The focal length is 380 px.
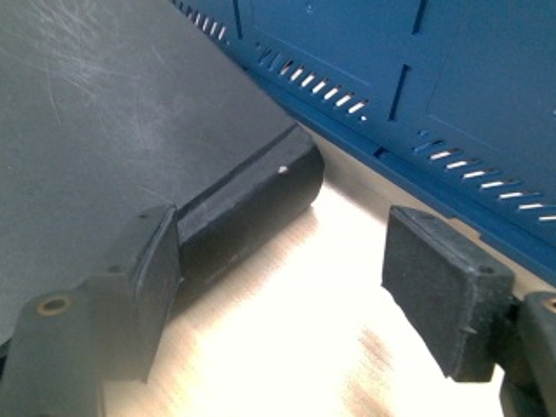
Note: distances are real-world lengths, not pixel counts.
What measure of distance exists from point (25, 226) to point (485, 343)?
0.359 feet

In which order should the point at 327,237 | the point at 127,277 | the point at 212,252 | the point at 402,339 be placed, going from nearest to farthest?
the point at 127,277 → the point at 212,252 → the point at 402,339 → the point at 327,237

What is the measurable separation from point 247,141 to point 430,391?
3.72 inches

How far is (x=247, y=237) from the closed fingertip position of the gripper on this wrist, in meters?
0.011

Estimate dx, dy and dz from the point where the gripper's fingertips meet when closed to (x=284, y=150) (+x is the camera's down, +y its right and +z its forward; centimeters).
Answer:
(-2.4, 0.2, 0.5)

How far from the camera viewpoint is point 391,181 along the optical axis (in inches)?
6.14

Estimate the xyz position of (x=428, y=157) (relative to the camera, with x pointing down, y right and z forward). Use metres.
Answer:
(-0.019, 0.055, 0.143)

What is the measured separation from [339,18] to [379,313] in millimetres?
101

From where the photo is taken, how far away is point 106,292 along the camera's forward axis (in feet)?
0.210

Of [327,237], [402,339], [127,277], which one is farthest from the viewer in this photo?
[327,237]

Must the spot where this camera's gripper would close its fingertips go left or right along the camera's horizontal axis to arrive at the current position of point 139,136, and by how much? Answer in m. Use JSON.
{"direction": "left", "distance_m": 0.044}

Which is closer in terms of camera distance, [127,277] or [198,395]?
[127,277]

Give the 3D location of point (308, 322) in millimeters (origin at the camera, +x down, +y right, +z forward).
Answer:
(39, 10, 130)

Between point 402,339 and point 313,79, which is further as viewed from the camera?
point 313,79

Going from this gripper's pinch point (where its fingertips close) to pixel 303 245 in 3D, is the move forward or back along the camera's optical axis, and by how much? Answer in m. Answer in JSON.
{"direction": "forward", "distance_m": 0.032}

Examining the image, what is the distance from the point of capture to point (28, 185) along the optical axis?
0.103 metres

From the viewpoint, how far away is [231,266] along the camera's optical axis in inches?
5.39

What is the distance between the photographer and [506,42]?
99mm

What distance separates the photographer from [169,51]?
14.9 centimetres

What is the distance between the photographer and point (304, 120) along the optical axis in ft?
0.565

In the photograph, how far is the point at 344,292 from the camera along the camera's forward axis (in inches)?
5.29

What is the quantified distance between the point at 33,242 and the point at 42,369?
2.19 inches

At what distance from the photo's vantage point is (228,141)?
0.118 metres

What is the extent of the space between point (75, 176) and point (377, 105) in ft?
0.351

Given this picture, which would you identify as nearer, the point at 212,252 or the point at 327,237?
the point at 212,252

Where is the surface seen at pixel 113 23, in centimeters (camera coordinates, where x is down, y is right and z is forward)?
(-7.9, -7.0, 15.6)

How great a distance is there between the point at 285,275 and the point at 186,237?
0.176 feet
